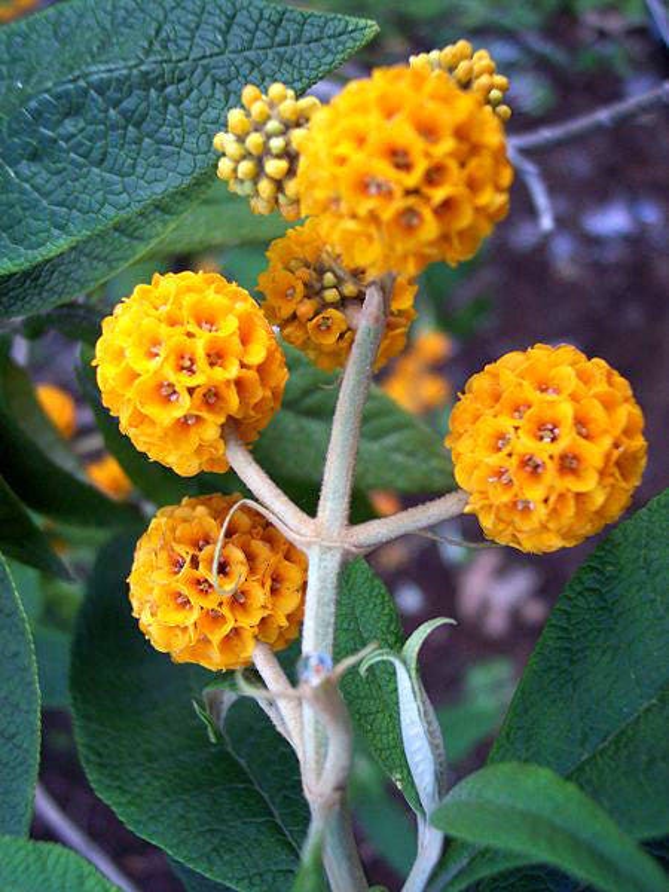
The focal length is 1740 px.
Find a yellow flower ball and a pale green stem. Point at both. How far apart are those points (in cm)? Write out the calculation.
Yellow flower ball: at (405, 171), depth ≈ 15.5 cm
Pale green stem: at (406, 521), depth ≈ 17.2 cm
Gap in the image plane ≈ 3.2 cm
Depth gap = 17.2 − 15.5 = 1.7 cm
Total distance = √(gap in the image plane² + depth gap²) = √(3.2² + 1.7²) = 3.6 cm
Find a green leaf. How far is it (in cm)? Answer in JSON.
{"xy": [379, 681], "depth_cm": 20.3}
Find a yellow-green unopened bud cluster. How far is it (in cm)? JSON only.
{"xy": [265, 147], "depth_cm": 17.2}
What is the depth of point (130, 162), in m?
0.20
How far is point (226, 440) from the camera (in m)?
0.18
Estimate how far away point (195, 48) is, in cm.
20.0
